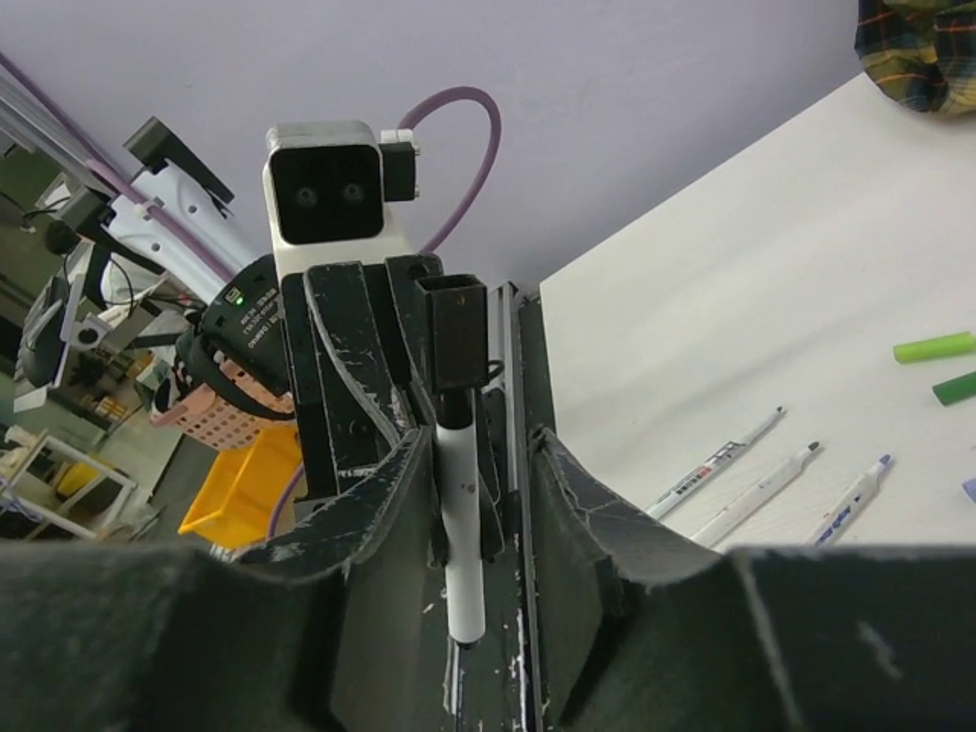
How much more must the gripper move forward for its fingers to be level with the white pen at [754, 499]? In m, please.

0.096m

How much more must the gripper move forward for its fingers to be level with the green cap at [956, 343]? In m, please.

0.159m

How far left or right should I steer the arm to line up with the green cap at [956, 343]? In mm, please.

293mm right

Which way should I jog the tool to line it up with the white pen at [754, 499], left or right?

right

